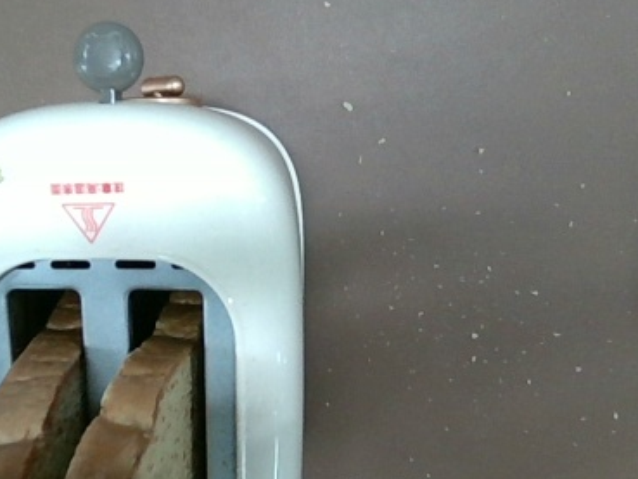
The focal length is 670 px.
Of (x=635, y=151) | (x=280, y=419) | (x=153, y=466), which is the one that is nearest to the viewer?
(x=153, y=466)

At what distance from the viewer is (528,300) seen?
39.1 cm

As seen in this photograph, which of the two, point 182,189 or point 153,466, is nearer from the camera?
point 153,466

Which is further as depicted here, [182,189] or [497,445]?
[497,445]

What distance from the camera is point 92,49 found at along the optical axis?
22.0 centimetres

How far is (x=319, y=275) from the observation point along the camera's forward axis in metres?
0.382

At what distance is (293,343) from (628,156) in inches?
9.71

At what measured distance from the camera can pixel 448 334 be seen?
39.2 centimetres

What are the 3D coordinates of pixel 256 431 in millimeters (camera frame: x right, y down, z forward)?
(-21, 65, 224)

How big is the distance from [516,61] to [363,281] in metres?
0.144

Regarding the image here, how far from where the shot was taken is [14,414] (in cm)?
18.1

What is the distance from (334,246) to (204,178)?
17.5 centimetres

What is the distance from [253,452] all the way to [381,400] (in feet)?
0.595

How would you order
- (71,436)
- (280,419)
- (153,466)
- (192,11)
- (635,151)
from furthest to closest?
(635,151) → (192,11) → (280,419) → (71,436) → (153,466)

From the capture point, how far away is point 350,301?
1.265 feet

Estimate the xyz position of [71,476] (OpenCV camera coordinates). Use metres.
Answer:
(-0.062, 0.060, 0.162)

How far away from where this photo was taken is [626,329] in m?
0.397

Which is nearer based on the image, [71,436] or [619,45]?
[71,436]

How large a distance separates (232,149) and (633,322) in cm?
28.1

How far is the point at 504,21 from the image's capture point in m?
0.369

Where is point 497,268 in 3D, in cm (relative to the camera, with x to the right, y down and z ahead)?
(9.8, 1.7, 38.8)

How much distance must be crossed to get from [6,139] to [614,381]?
35.1cm

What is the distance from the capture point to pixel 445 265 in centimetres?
38.6
